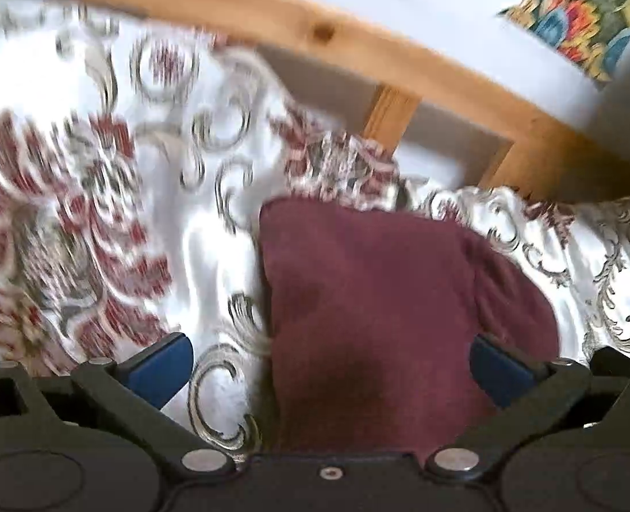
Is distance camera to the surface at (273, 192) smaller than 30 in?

yes

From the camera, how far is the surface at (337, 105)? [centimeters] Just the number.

44.8

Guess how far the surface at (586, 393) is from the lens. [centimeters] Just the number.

7.7

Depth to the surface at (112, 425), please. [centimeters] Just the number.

7.4

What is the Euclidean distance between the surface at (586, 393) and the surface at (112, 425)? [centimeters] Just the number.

9.9

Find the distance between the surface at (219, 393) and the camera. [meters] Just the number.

0.235

